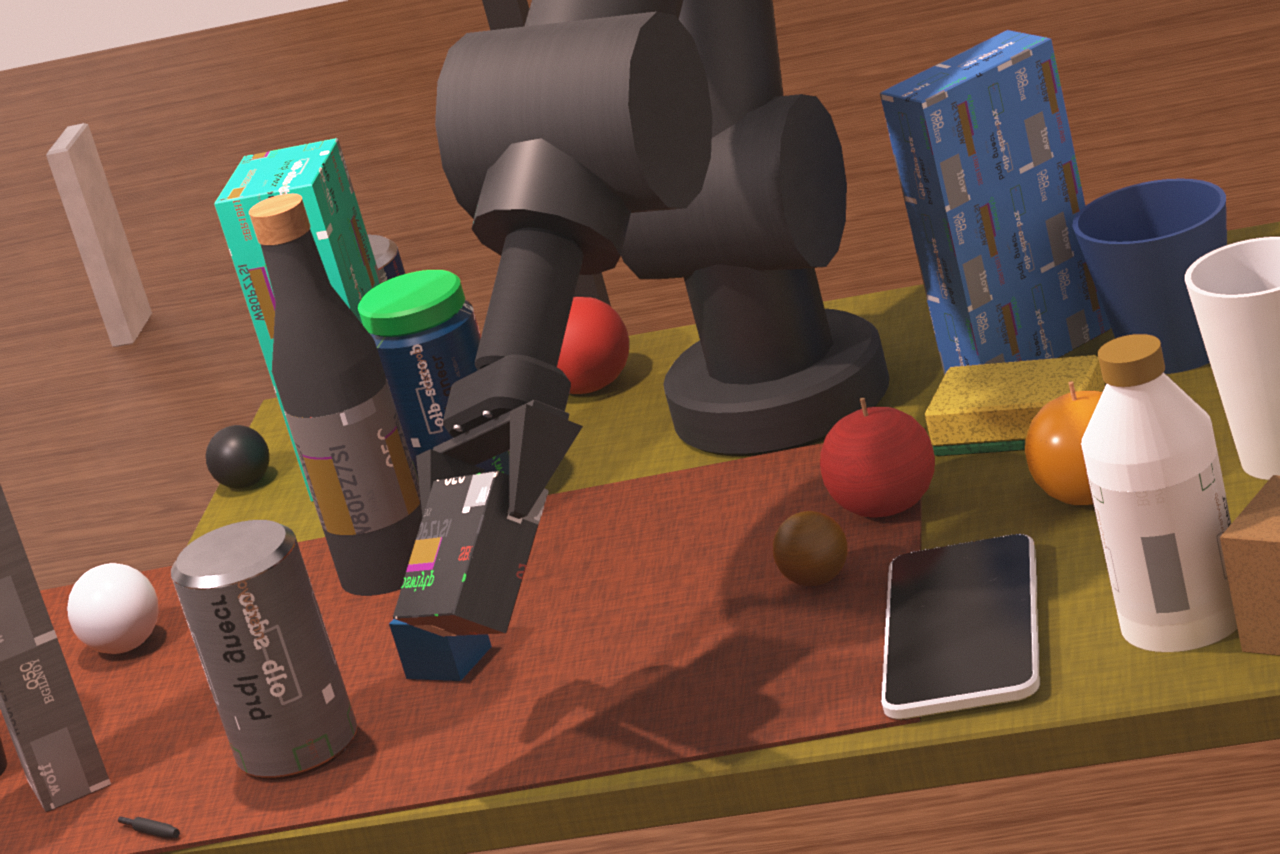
Prompt: What's the depth to the spot at pixel (1260, 458)? Give it in centimeters.
Response: 172 centimeters

Prompt: how far is the box at pixel (468, 558) from the spot at pixel (11, 632) in real life
Give it in centimeters.
Response: 28 centimeters

Prompt: how much farther is the cup at pixel (1153, 259) compared to the box at pixel (468, 558)
Give it in centimeters.
Response: 27 centimeters

